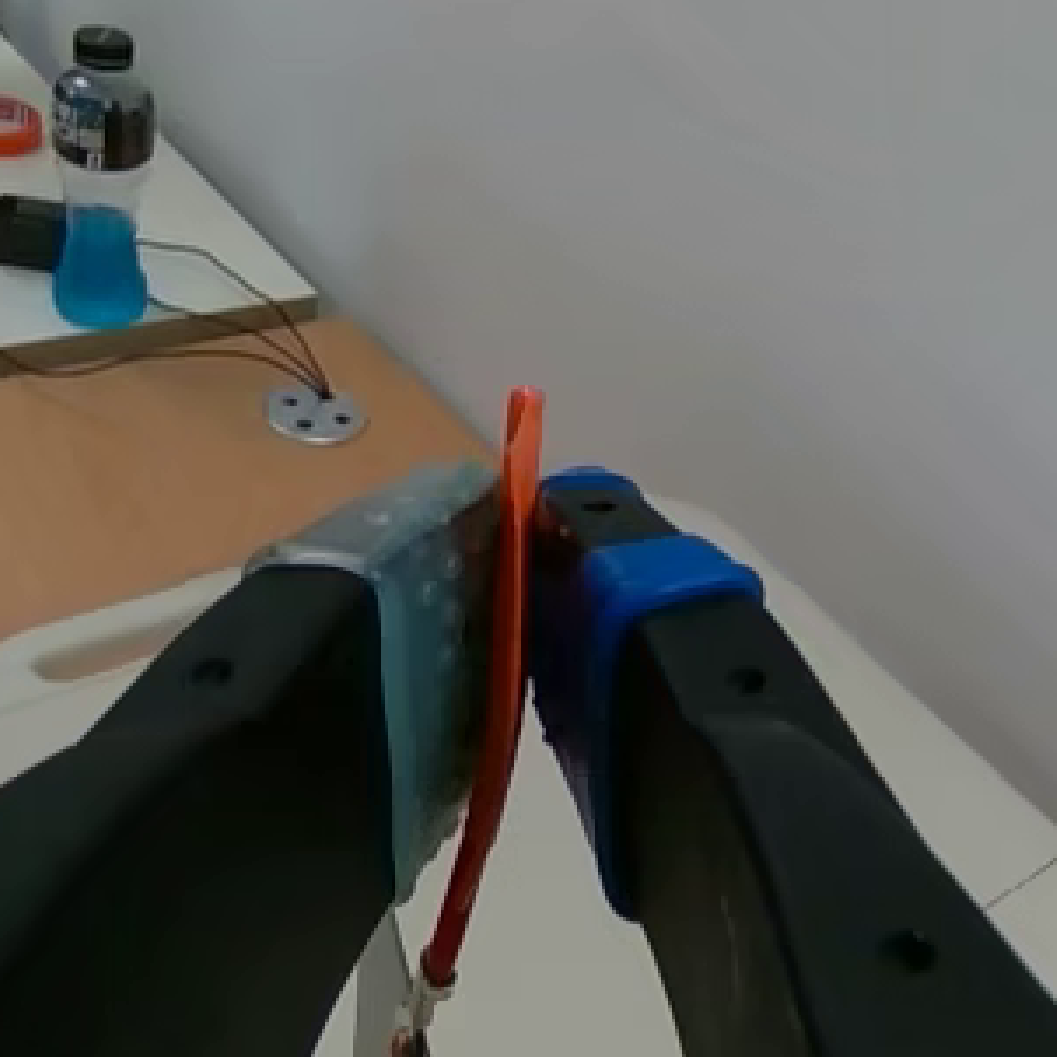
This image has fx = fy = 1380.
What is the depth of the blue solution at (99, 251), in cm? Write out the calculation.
True size ~ 8.9 cm
Endpoints: (99, 208), (99, 327)
Apparent size = 327 - 208 = 119 px
Distance from the camera = focal length * true size / apparent size = 1380 * 8.9 / 119 = 103.2 cm
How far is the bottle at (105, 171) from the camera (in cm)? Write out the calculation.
True size ~ 22.3 cm
Endpoints: (105, 29), (105, 327)
Apparent size = 327 - 29 = 298 px
Distance from the camera = focal length * true size / apparent size = 1380 * 22.3 / 298 = 103.3 cm
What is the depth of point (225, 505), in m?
0.929
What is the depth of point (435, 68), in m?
0.976
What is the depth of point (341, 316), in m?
1.149
